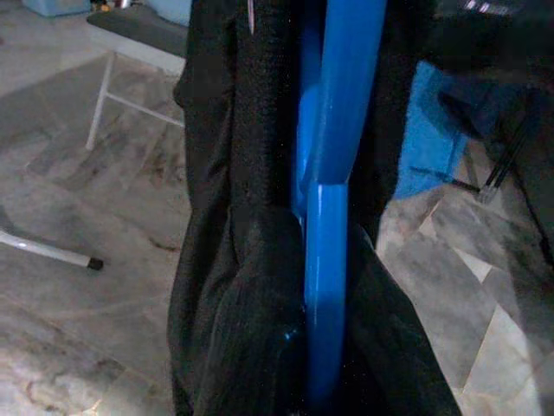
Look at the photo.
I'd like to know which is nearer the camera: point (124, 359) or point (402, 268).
point (124, 359)
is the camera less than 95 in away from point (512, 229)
Yep
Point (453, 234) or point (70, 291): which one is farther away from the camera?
point (453, 234)
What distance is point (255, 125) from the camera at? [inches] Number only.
3.4
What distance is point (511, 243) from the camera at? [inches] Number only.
48.9
